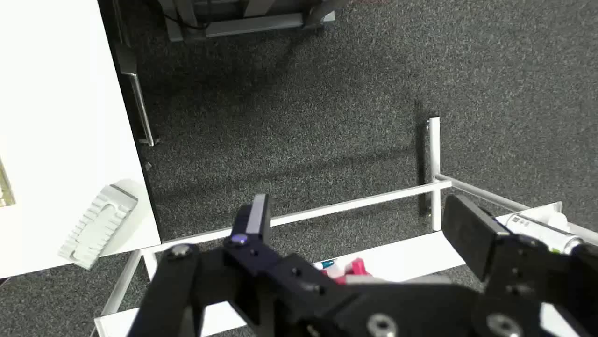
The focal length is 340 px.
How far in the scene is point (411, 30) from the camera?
1.39 meters

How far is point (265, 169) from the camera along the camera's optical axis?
1.38 meters

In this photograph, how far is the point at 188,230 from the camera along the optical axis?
1359mm

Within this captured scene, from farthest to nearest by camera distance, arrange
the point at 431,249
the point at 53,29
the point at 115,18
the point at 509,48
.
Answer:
the point at 509,48, the point at 115,18, the point at 431,249, the point at 53,29

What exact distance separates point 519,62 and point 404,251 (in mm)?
1326

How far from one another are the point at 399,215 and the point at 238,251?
60.83 inches

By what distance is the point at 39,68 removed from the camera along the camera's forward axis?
1.589 ft

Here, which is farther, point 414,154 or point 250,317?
point 414,154

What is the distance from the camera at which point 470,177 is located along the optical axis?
5.339ft

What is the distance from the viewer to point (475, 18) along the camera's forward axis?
4.756 ft

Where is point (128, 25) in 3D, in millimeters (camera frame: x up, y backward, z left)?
(489, -1154, 580)

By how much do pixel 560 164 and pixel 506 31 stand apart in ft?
2.51

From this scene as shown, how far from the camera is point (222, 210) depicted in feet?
4.51

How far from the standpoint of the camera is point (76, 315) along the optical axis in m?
1.29

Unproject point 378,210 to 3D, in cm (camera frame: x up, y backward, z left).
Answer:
(-18.2, -153.9, -34.6)

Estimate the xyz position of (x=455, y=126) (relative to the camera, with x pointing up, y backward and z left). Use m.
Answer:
(0.197, -1.547, -0.698)

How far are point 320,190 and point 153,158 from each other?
668mm

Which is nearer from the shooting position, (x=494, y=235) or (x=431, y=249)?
(x=494, y=235)

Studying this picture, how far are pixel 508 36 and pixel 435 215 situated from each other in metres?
0.85

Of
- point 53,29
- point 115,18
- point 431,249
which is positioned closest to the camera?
point 53,29

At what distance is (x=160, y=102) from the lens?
1231 mm

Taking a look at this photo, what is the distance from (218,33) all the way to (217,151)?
42.5cm

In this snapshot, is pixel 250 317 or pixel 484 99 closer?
pixel 250 317
